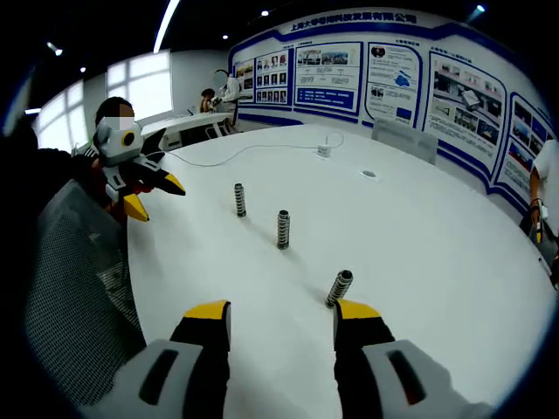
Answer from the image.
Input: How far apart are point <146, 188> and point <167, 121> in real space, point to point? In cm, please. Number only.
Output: 283.4
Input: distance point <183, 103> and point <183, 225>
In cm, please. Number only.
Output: 440.9
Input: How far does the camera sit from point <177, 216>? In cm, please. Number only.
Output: 30.9
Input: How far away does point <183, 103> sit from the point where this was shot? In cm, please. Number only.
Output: 319.5
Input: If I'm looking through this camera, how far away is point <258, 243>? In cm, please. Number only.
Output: 26.4
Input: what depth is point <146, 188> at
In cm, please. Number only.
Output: 26.1
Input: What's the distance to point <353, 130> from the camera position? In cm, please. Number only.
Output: 210.6
